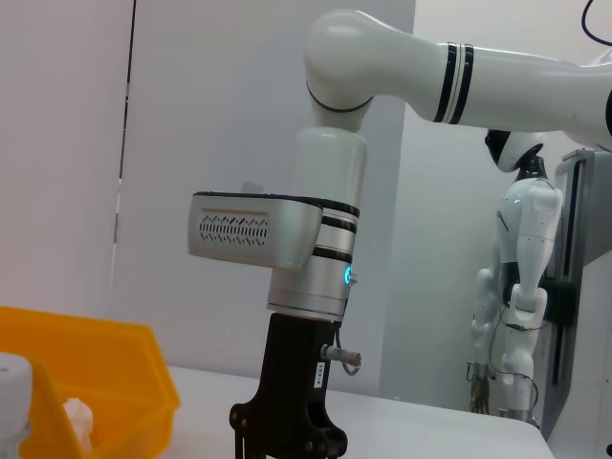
depth at point (548, 21) (centimetres)	237.6
dist point (295, 131) to the trash can at (86, 382) (centimetres)	44.1
farther one between the trash can at (86, 382) and point (295, 131)	point (295, 131)
closer one (point (459, 393), point (34, 63))	point (34, 63)
estimated depth of point (295, 415) (centimetres)	42.5
closer to camera (point (138, 102) vs point (484, 345))	point (138, 102)
